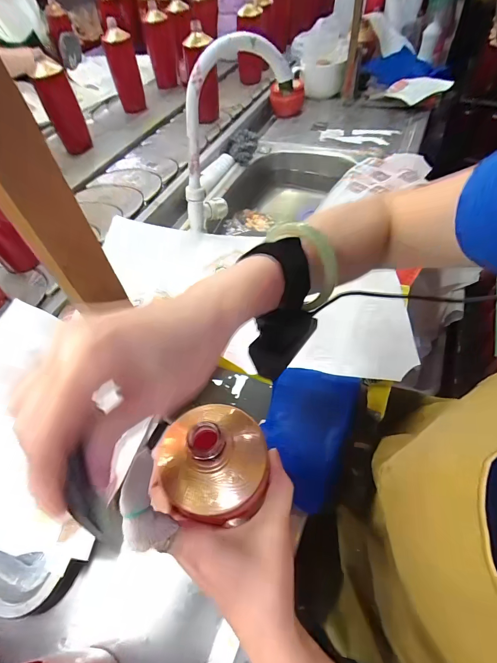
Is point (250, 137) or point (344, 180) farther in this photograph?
point (250, 137)

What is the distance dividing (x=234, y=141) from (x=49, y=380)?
0.917 meters

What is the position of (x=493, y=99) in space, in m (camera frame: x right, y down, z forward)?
(1.119, -1.052, 1.584)

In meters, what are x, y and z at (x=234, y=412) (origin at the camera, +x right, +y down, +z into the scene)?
(-0.012, 0.064, 0.243)

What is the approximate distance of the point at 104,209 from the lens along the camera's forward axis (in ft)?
2.371

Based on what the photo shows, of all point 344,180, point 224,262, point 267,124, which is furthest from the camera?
point 267,124

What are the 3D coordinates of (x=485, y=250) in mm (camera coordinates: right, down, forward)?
(168, -56, 239)

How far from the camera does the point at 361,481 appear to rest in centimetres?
35.1

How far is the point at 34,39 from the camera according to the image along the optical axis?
128.7 cm

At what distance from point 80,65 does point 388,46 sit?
4.037 feet

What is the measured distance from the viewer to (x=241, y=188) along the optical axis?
0.852 metres

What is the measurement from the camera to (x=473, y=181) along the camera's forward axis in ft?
0.765

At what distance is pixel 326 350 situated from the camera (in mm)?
469

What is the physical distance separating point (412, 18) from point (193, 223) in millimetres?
1583

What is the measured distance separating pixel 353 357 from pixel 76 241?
0.367 meters

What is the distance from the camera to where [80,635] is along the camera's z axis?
0.316m

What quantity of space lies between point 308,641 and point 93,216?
757 mm

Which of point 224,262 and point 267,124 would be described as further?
point 267,124

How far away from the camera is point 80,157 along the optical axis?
0.904 metres

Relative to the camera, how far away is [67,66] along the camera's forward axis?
123.2 centimetres

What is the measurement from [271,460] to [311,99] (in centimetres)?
122.3

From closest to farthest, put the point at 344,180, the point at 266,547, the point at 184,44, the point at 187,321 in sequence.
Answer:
1. the point at 187,321
2. the point at 266,547
3. the point at 344,180
4. the point at 184,44
